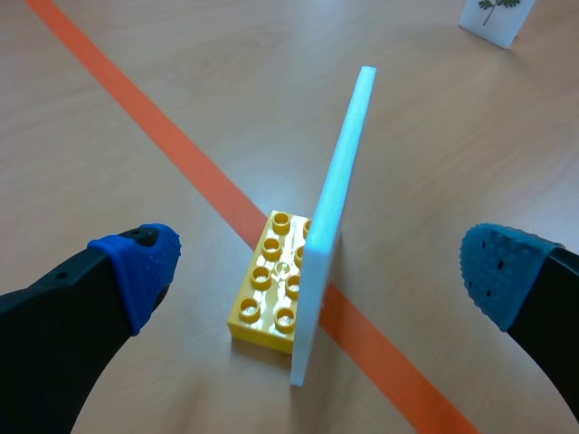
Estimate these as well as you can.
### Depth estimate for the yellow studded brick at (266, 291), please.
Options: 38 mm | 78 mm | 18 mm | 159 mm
159 mm

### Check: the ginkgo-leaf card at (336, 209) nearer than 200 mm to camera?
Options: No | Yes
Yes

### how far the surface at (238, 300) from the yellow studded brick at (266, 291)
13 mm

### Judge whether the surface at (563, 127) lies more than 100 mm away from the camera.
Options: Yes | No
Yes

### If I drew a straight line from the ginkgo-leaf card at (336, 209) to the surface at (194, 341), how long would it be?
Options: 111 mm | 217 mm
111 mm

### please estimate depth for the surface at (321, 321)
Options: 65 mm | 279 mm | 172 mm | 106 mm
172 mm

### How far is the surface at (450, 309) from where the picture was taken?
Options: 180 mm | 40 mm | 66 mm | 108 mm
180 mm

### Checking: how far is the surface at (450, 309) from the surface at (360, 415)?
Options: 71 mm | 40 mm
71 mm

